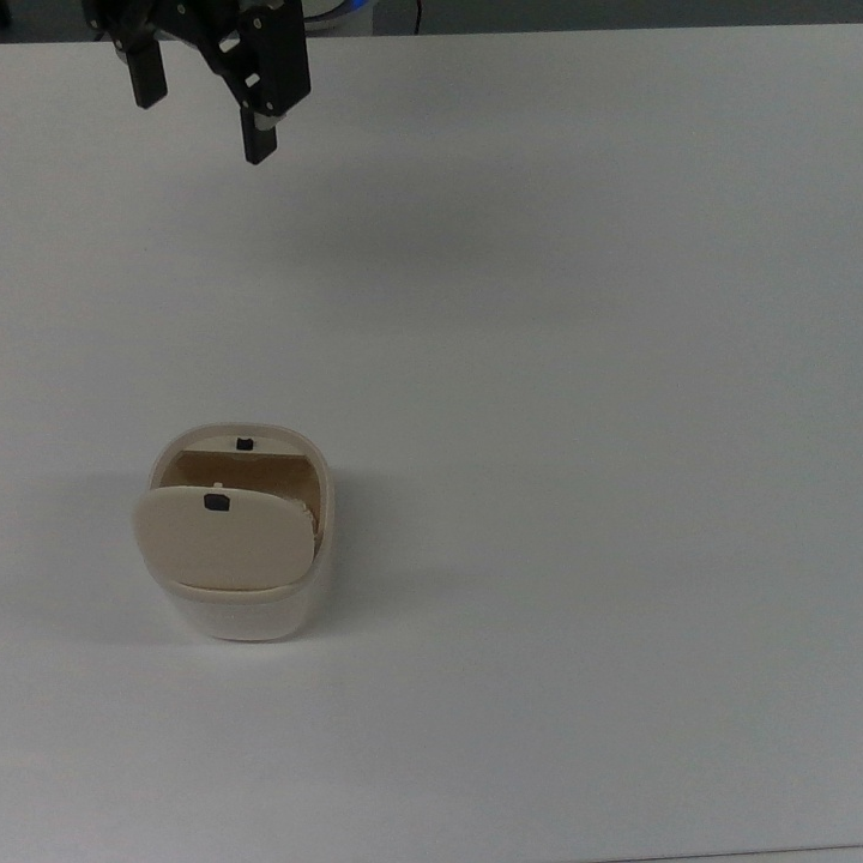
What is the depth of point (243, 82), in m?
0.578
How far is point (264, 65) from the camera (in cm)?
55.7
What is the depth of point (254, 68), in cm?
59.4
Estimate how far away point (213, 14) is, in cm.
55.6
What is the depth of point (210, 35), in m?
0.563
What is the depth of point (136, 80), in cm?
63.6
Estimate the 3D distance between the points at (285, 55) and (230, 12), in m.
0.035
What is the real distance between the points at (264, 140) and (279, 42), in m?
0.071
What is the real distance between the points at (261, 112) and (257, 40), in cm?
5.0
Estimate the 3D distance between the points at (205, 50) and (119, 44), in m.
0.078
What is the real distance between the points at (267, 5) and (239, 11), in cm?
2.1
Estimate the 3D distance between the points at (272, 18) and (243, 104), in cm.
6.1
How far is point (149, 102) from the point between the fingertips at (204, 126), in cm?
4.0
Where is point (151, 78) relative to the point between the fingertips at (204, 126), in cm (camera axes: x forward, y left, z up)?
0.0, 3.2, 2.9
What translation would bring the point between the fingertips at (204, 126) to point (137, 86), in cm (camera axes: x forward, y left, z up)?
-0.5, 3.9, 2.2
